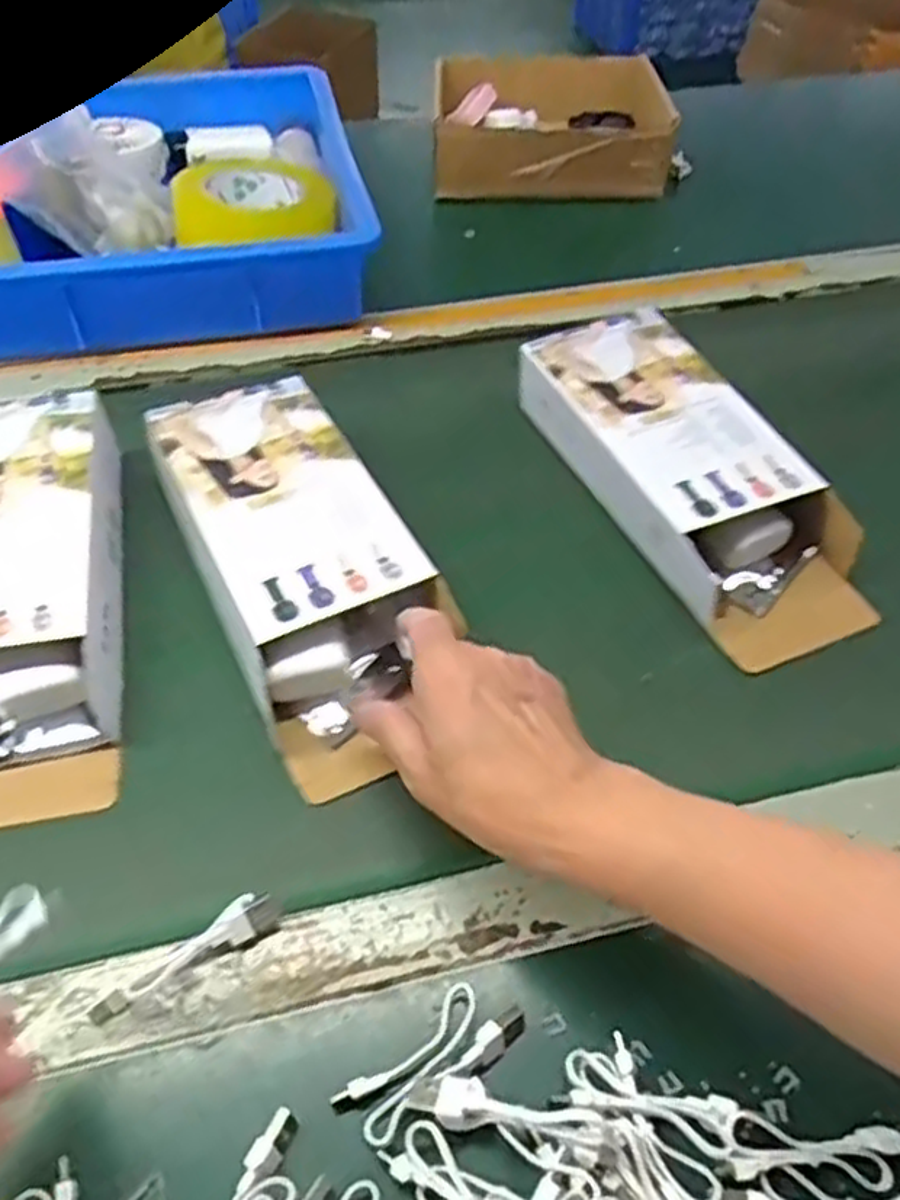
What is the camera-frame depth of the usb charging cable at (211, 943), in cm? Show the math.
Edges: (87, 1016), (276, 902)
Real size across the view ≈ 9.2 cm
Size in pixels = √((276 − 87)² + (1016 − 902)²) = 221 px
Focal length ≈ 930 px
Distance = focal length × real size ÷ size in pixels = 930 × 9.2 ÷ 221 = 38.7 cm
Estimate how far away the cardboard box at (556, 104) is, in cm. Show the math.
Edges: (433, 128), (679, 126)
Real size across the view ≈ 22.9 cm
Size in pixels = √((679 − 433)² + (128 − 126)²) = 246 px
Distance = focal length × real size ÷ size in pixels = 930 × 22.9 ÷ 246 = 86.6 cm
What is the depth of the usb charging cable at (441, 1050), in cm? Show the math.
Edges: (370, 1145), (518, 1007)
Real size across the view ≈ 7.7 cm
Size in pixels = √((518 − 370)² + (1145 − 1007)²) = 202 px
Distance = focal length × real size ÷ size in pixels = 930 × 7.7 ÷ 202 = 35.5 cm
